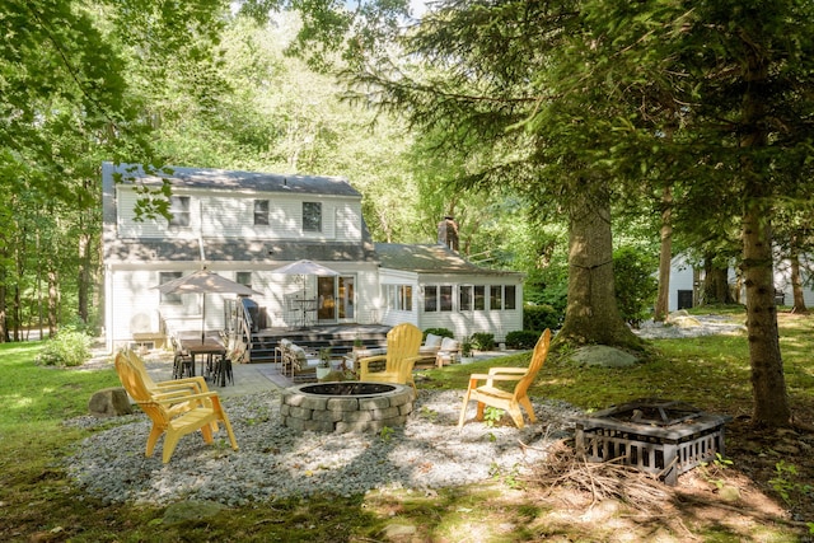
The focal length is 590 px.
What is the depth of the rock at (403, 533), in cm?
372.7
